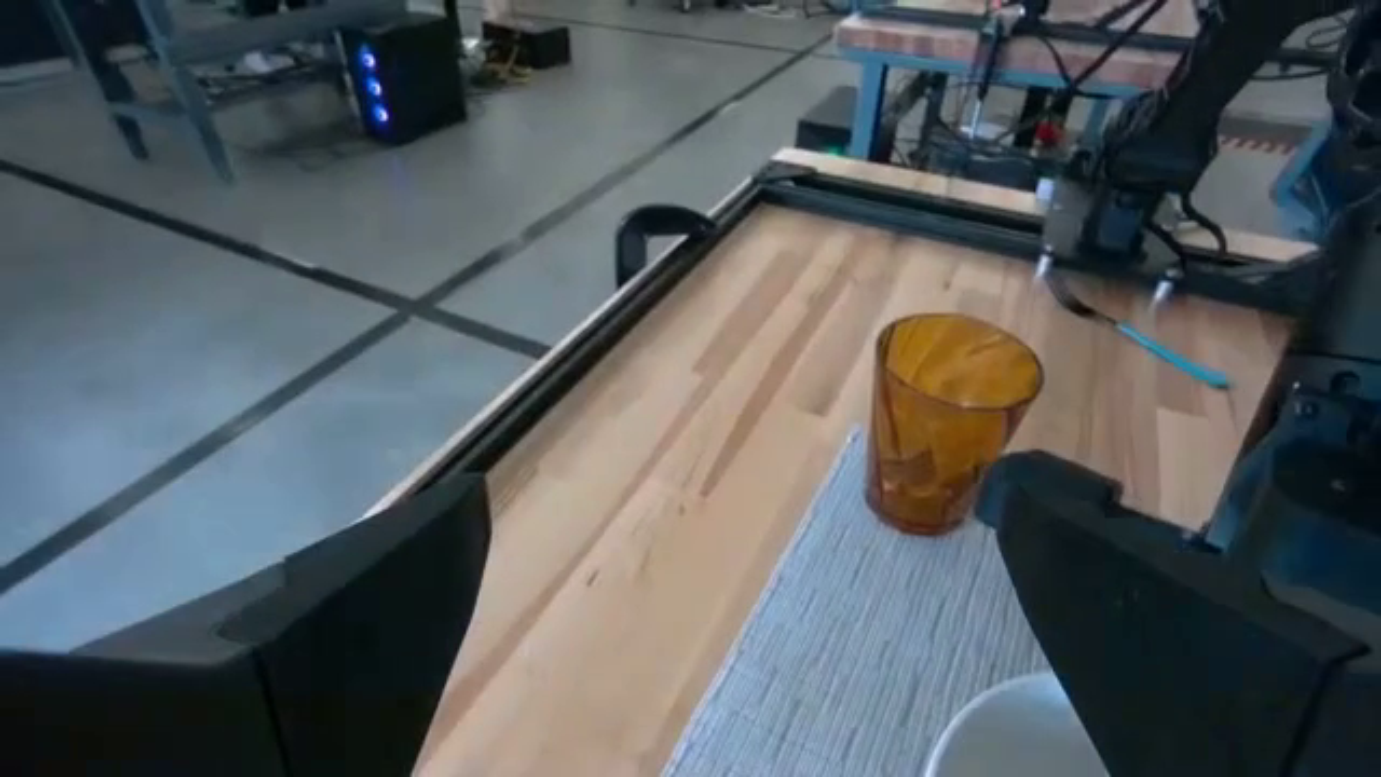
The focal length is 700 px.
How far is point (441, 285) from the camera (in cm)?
240.3
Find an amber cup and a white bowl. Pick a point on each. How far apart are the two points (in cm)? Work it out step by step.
Amber cup: pixel (956, 378), depth ≈ 43.9 cm
White bowl: pixel (1015, 734), depth ≈ 29.7 cm
Offset across the image ≈ 15.8 cm
Depth offset = 43.9 − 29.7 = 14.2 cm
Total distance = √(offset across the image² + depth offset²) = √(15.8² + 14.2²) = 21.2 cm
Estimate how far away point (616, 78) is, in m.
4.335
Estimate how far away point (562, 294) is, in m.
2.368
